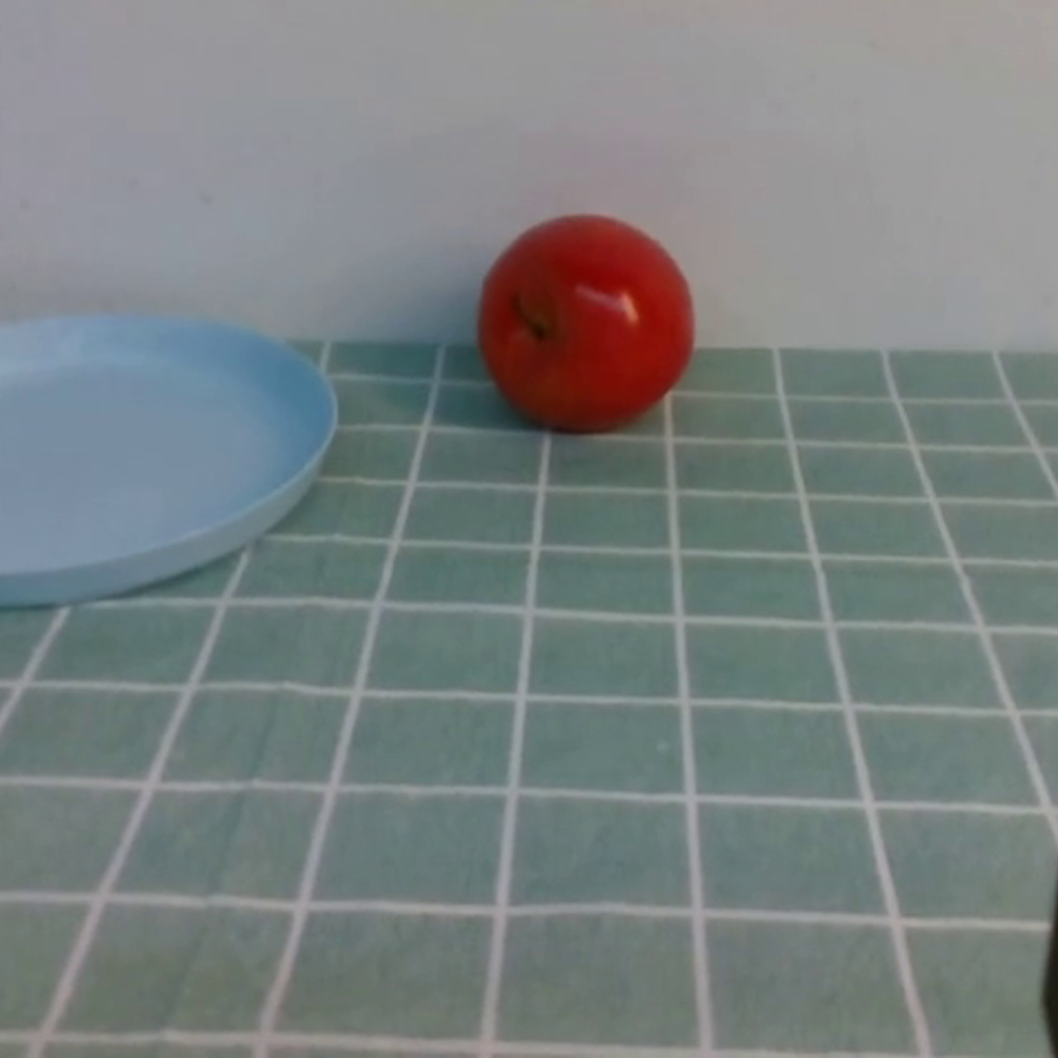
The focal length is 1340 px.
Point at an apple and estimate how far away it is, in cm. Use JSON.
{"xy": [585, 323], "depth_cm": 45.4}
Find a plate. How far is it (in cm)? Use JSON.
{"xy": [94, 447], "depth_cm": 46.1}
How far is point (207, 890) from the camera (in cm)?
31.6
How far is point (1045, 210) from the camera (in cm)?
52.6
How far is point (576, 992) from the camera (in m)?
0.298
